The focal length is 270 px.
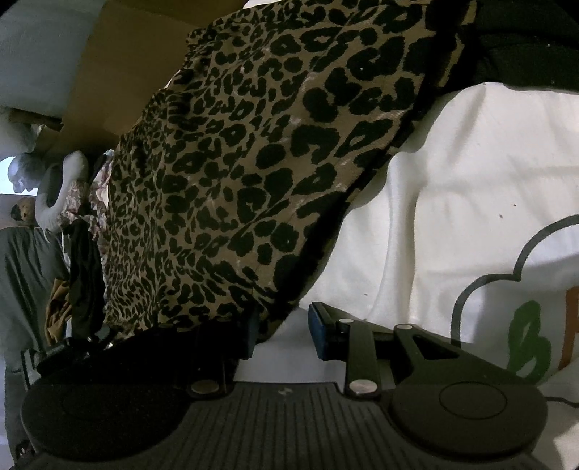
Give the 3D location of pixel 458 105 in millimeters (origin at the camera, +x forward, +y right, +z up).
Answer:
(107, 92, 72)

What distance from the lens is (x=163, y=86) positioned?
477 millimetres

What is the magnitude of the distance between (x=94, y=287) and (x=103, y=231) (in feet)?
0.421

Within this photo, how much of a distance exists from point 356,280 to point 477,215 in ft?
0.243

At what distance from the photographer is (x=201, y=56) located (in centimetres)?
27.1

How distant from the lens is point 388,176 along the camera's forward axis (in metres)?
0.130

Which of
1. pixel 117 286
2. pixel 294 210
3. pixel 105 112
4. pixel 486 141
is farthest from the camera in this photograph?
pixel 105 112

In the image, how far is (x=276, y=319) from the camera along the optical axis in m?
0.182

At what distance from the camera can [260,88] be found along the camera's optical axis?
0.198m

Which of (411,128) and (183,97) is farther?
(183,97)

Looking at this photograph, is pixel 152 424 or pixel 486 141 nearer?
pixel 152 424

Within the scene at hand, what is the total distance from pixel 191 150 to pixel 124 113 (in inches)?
20.94

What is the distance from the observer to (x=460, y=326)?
0.348 ft

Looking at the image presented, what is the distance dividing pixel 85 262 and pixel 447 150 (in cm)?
67.1

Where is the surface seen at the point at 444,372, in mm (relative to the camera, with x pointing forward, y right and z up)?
(53, 40, -32)

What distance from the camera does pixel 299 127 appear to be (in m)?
0.147

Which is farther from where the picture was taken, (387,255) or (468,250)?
(387,255)

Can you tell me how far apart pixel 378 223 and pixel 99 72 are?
604 mm

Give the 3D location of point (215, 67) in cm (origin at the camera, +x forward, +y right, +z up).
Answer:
(25.6, -8.0, 20.1)

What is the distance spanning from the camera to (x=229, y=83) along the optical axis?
0.730 ft

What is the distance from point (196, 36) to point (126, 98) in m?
0.337

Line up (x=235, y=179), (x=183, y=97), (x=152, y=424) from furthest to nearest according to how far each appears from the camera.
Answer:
(x=183, y=97) > (x=235, y=179) > (x=152, y=424)

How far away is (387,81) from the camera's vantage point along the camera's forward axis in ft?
0.356
